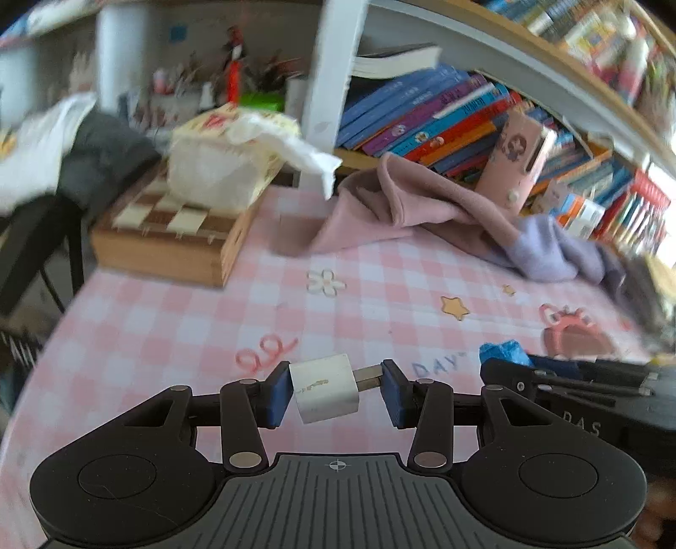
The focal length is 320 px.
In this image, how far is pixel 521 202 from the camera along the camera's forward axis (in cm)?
42.8

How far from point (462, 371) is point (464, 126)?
1.265ft

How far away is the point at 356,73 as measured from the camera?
350 millimetres

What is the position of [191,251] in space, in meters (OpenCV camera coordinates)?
(-0.127, -0.034, 0.248)

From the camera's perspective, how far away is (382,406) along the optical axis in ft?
0.756

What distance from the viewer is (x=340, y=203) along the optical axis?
1.103 ft

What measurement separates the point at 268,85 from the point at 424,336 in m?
0.484

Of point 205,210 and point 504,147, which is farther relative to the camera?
point 504,147

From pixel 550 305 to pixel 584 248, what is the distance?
0.524 feet

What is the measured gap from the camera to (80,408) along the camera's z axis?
0.165m

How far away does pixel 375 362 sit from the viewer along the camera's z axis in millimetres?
258

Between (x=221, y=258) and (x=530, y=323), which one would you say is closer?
(x=221, y=258)

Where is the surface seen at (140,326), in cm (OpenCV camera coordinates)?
(-17.0, 3.0, 23.0)

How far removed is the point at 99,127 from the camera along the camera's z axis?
30.0cm

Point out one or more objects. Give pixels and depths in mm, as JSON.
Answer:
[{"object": "white USB charger plug", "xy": [325, 387], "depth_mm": 126}, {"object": "pink checked tablecloth", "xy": [380, 292], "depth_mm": 319}, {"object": "tissue pack", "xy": [228, 169], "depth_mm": 246}, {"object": "blue wad", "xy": [503, 353], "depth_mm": 180}, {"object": "wooden chess box", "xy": [169, 237], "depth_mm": 244}]

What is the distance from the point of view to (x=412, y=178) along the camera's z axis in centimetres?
36.7

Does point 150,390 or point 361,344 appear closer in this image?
point 150,390

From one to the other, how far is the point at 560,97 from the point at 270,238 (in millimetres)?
669
